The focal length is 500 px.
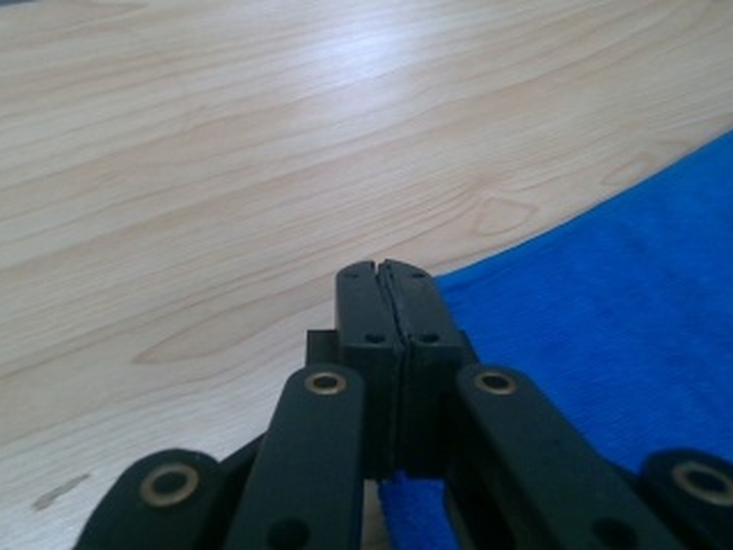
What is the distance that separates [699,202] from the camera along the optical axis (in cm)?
22.0

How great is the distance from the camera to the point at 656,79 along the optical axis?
26.7 centimetres

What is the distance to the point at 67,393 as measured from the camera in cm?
13.3

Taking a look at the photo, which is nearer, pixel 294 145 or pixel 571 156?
pixel 294 145

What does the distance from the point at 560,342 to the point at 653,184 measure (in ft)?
0.324

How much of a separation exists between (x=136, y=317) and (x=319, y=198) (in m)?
0.077

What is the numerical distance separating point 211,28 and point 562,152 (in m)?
0.168

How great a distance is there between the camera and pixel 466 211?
0.195 m

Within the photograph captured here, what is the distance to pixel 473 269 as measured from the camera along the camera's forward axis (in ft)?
0.591

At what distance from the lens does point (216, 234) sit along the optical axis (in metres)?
0.169

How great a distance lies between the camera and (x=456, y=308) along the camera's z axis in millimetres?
170

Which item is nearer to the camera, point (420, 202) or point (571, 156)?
point (420, 202)

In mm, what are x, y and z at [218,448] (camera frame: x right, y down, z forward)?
(-41, 48, 134)

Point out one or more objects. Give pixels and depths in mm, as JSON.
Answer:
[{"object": "blue towel", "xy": [665, 319], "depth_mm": 185}]

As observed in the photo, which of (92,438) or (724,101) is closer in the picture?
(92,438)

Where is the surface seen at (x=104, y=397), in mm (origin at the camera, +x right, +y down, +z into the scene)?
(-74, 35, 134)

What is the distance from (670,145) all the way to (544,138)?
64 millimetres

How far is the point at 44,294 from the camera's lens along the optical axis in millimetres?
145
